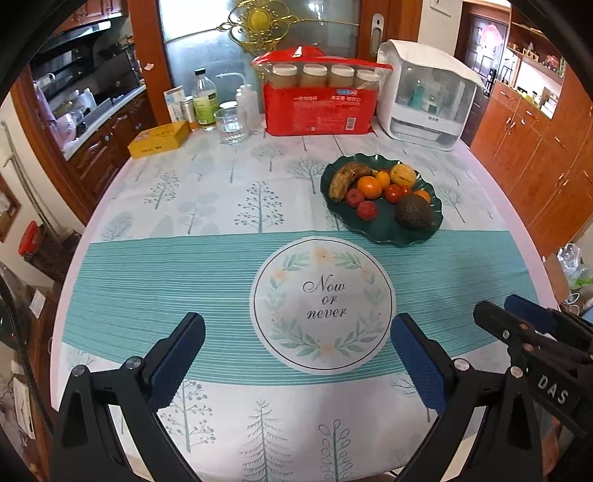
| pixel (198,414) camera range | 0.212 m |
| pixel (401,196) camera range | 0.381 m |
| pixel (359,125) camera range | 0.527 m |
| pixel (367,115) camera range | 0.497 m |
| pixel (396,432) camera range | 0.197 m |
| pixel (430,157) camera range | 0.514 m |
